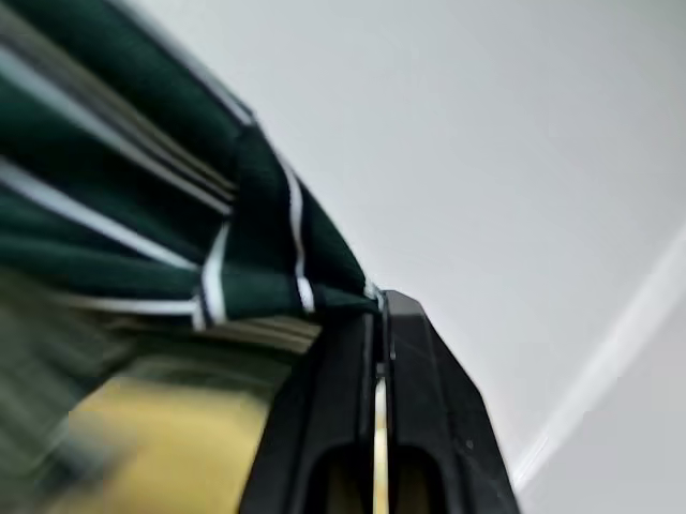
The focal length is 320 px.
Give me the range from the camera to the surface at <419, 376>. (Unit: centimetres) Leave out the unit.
6.3
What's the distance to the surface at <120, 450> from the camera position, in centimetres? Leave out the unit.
11.0
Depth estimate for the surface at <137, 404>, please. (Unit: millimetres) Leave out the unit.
122
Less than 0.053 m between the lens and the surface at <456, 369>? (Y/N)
N.
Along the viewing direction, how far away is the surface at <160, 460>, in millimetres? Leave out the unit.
107
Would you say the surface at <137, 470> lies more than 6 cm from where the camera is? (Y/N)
Y.
